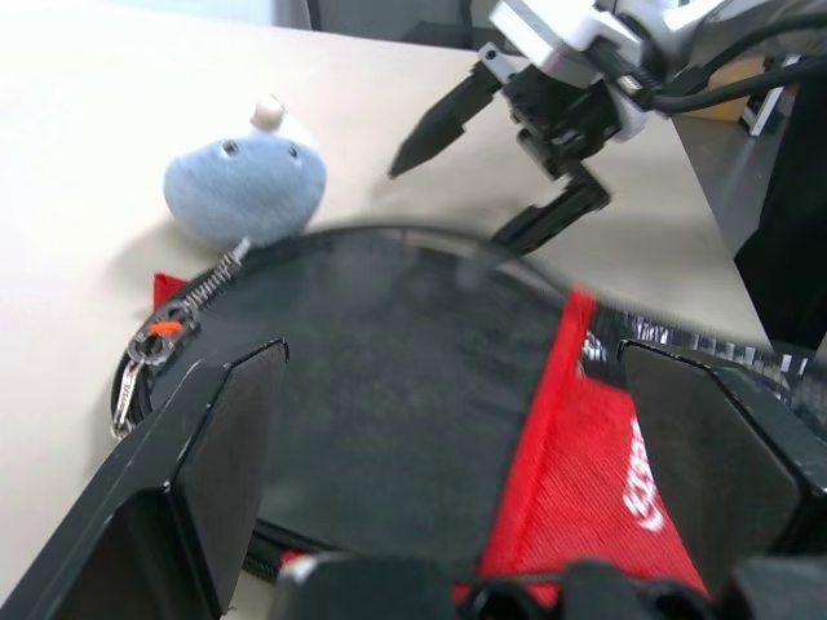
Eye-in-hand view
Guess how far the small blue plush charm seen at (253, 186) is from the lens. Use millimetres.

Looking through the camera, the small blue plush charm seen at (253, 186) is about 240 millimetres away.

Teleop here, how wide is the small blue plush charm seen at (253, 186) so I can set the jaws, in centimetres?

The estimated width of the small blue plush charm seen at (253, 186) is 5.5 centimetres.

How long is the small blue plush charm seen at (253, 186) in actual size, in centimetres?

At its longest, the small blue plush charm seen at (253, 186) measures roughly 7.8 centimetres.

